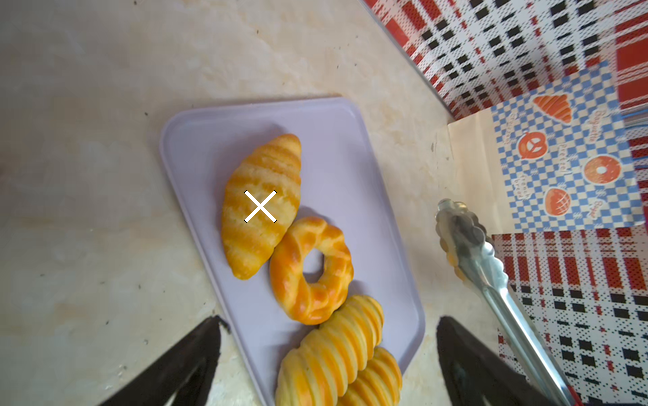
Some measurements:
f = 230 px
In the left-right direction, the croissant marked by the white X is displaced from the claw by 55 mm left.
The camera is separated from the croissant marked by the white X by 193 mm.
